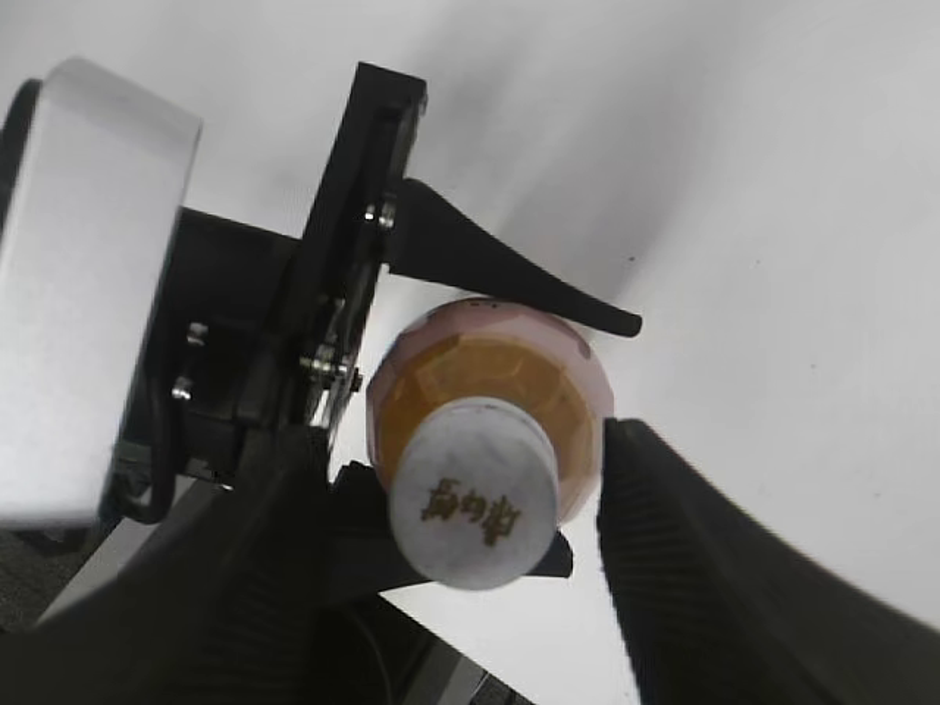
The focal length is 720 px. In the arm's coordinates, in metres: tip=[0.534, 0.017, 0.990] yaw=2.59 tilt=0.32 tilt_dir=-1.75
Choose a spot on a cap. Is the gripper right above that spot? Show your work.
Cap: at (473, 495)
Where the gripper would land: (466, 476)
Offset right in the image: about 0.001 m
Offset up in the image: about -0.003 m
Image right, in the arm's axes = (cos(yaw), sin(yaw)) = (cos(2.59), sin(2.59)) = (-0.852, 0.524)
Image up, in the arm's axes = (-sin(yaw), cos(yaw)) = (-0.524, -0.852)
Move = offset right * image right + offset up * image up = 0.001 * (-0.852, 0.524) + (-0.003) * (-0.524, -0.852) = (0.001, 0.003) m
Target = tip + move = (0.534, 0.017) + (0.001, 0.003) = (0.535, 0.020) m
Length of the move = sqrt(0.001^2 + 0.003^2) = 0.003 m
Lined up (within 0.02 m)? 0.003 < 0.02, so yes
